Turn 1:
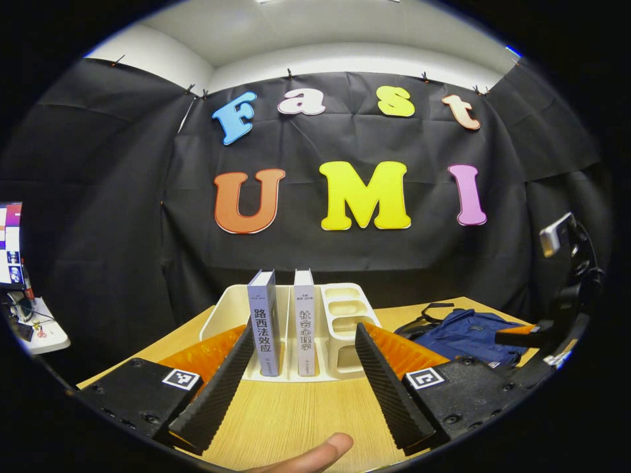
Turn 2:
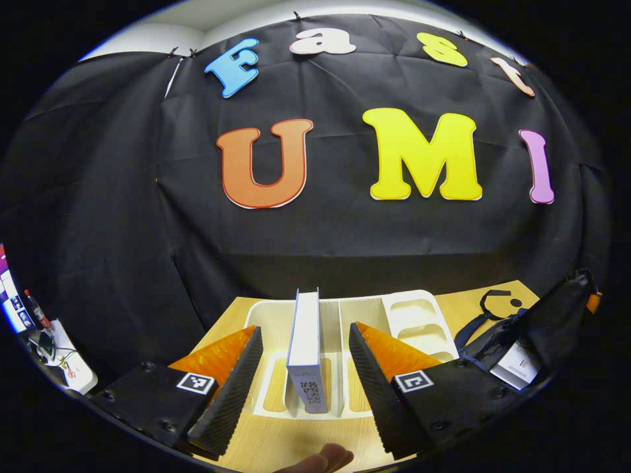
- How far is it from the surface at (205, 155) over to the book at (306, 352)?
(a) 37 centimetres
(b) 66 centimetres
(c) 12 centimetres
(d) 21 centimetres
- b
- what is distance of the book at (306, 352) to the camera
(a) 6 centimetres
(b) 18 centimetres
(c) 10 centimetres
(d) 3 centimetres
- b
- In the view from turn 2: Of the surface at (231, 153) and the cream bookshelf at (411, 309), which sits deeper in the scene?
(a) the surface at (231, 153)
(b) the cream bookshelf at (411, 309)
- a
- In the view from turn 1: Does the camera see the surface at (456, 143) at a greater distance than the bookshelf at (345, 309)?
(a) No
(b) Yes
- b
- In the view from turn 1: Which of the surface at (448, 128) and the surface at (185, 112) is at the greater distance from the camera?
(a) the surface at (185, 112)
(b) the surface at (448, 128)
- a
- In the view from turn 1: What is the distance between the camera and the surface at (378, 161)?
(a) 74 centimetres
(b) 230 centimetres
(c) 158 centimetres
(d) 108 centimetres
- a
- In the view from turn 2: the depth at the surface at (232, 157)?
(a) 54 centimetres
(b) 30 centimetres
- a
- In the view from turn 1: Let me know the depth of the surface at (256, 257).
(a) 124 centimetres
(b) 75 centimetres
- b
